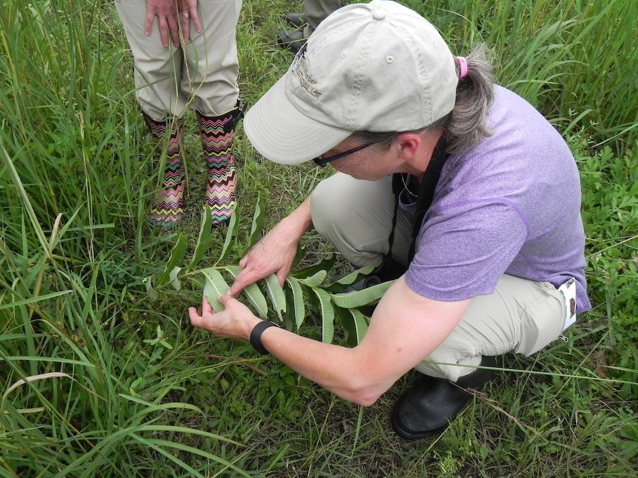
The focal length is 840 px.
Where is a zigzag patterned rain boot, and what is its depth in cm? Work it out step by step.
Location: (220, 162)
Endpoints: (219, 116), (220, 223)
Size in pixels = sqrt((220 - 219)**2 + (223 - 116)**2) = 107 px
Real size ~ 28.0 cm
Depth = focal length * real size / size in pixels = 840 * 28.0 / 107 = 219.8 cm
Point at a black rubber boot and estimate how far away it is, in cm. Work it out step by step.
Location: (436, 403)
Endpoints: (394, 429), (495, 364)
Size in pixels = sqrt((495 - 394)**2 + (429 - 364)**2) = 120 px
Real size ~ 26.7 cm
Depth = focal length * real size / size in pixels = 840 * 26.7 / 120 = 186.9 cm
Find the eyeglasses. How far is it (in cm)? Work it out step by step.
Location: (339, 156)
Endpoints: (314, 163), (374, 143)
Size in pixels = sqrt((374 - 314)**2 + (163 - 143)**2) = 63 px
Real size ~ 11.3 cm
Depth = focal length * real size / size in pixels = 840 * 11.3 / 63 = 150.7 cm
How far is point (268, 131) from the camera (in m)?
1.527
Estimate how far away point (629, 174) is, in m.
2.254
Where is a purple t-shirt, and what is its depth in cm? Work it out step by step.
Location: (503, 212)
Endpoints: (453, 300), (548, 124)
Size in pixels = sqrt((548 - 453)**2 + (300 - 124)**2) = 200 px
Real size ~ 35.4 cm
Depth = focal length * real size / size in pixels = 840 * 35.4 / 200 = 148.7 cm
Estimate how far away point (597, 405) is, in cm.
194.2
